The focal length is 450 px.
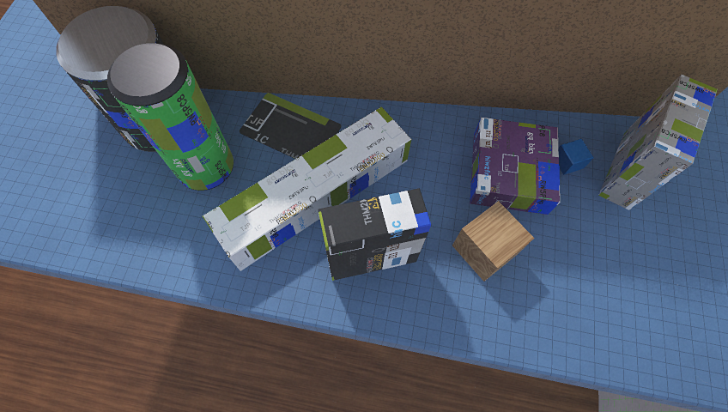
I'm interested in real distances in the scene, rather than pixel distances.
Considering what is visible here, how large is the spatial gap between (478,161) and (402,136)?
0.07 metres

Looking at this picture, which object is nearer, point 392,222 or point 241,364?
point 392,222

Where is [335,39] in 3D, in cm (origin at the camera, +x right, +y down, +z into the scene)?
(-2.5, -14.2, 38.7)

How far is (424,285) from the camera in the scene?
38.0 centimetres

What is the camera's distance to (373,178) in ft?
1.34

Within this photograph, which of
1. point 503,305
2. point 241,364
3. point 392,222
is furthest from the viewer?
point 241,364

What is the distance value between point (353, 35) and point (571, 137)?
23.4 cm

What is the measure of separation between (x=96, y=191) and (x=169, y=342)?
63.5 centimetres

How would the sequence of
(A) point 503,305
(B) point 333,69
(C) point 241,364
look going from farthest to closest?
1. (C) point 241,364
2. (B) point 333,69
3. (A) point 503,305

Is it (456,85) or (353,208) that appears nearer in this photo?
(353,208)

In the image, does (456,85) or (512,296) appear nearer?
(512,296)

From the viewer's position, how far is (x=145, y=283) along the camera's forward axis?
378 millimetres

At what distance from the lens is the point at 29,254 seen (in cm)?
38.7

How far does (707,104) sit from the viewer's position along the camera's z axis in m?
0.35

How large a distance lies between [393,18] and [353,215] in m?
0.17

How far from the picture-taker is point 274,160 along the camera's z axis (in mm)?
427

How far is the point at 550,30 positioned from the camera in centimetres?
36.2

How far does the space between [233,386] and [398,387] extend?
1.099 feet

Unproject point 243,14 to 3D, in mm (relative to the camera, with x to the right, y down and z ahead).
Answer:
(-98, -156, 368)

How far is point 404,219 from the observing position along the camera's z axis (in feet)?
1.02

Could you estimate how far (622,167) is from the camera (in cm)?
38.7

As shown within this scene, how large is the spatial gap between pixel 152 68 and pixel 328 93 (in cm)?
18.7

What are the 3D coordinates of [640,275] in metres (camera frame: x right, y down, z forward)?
(0.237, 0.060, 0.387)
